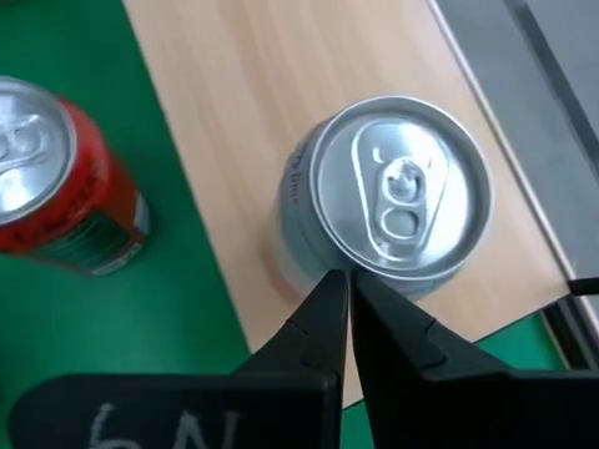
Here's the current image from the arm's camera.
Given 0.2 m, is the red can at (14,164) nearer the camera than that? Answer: Yes.
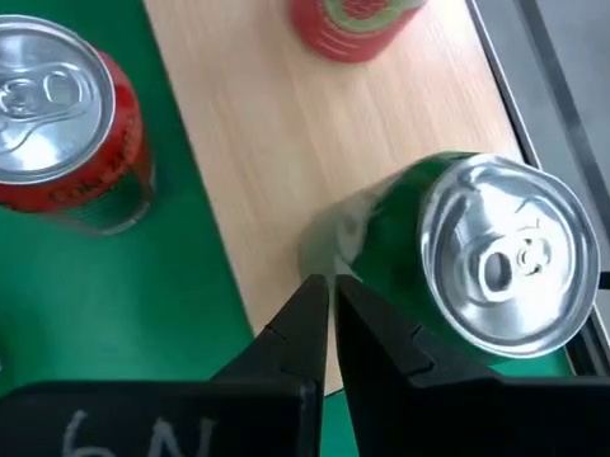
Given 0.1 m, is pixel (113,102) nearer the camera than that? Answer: No.
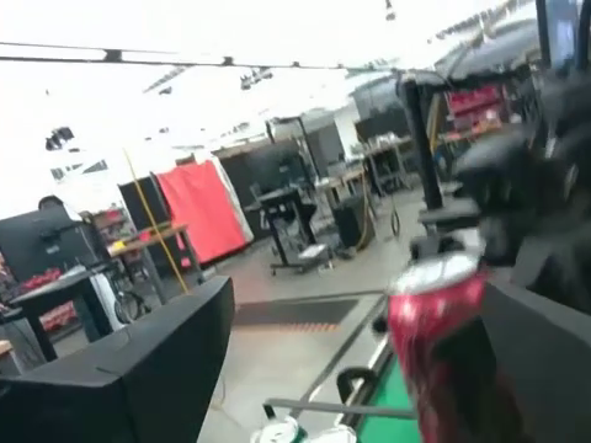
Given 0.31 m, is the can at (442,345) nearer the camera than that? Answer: Yes.
